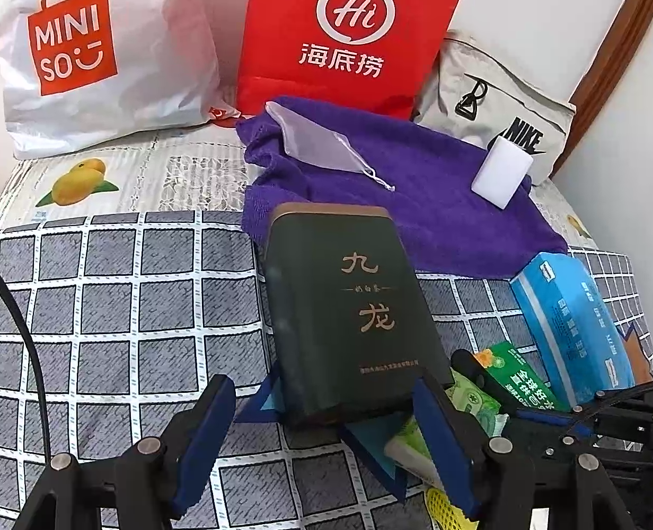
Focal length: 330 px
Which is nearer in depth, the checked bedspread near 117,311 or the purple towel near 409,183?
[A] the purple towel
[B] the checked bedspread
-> B
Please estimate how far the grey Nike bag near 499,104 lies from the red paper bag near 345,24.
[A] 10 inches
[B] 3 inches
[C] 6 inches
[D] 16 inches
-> A
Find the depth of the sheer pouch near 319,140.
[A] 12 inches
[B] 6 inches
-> A
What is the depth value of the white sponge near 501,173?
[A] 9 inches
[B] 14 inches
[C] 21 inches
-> B
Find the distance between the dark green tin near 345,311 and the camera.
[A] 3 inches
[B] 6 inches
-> B
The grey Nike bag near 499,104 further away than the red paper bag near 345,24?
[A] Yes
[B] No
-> A
